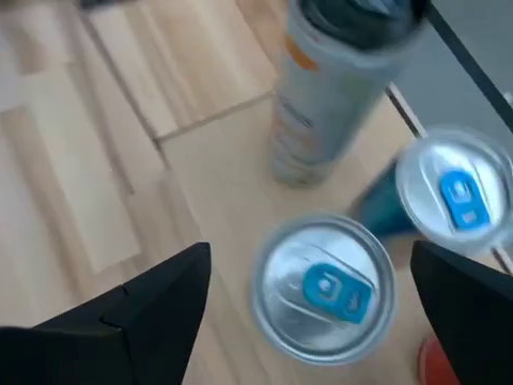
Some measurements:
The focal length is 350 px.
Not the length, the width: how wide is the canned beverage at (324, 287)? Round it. 5 centimetres
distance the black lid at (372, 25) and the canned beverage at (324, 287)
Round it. 10 centimetres
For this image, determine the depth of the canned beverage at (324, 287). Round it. 12 centimetres
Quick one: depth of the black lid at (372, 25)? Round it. 13 centimetres
